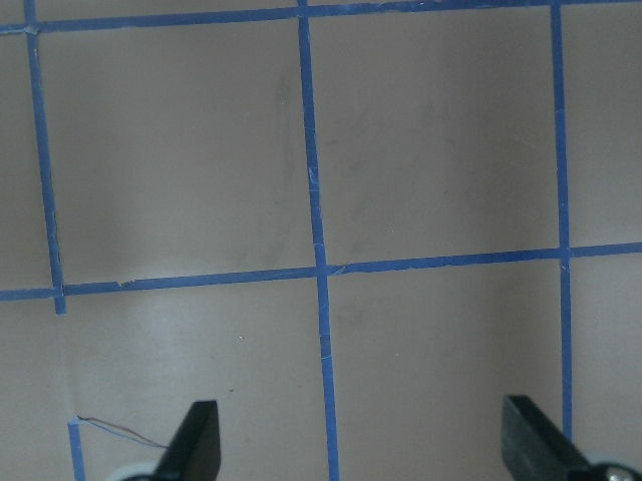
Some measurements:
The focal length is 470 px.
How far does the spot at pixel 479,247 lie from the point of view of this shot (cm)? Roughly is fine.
Maybe 45 centimeters.
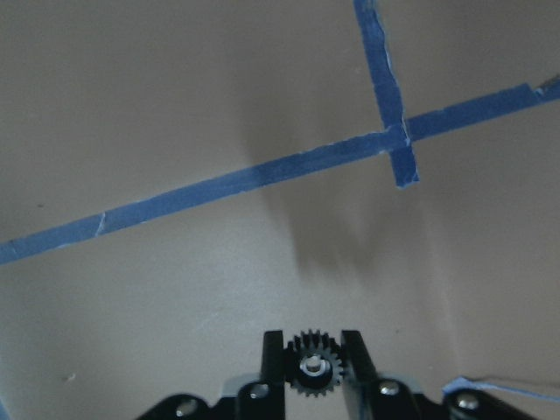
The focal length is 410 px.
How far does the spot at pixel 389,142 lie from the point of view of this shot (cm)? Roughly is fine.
Maybe 17 centimeters.
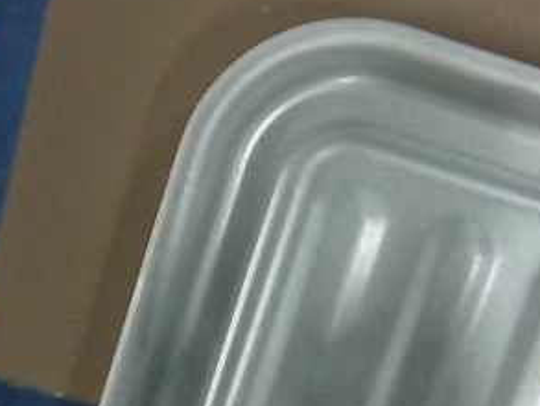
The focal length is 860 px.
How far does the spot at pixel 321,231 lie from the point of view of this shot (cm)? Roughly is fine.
Maybe 15 centimeters.
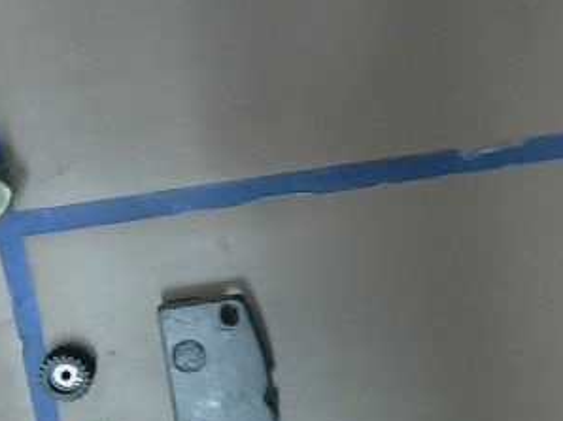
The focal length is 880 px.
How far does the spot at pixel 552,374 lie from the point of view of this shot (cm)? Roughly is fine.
Maybe 36 centimeters.
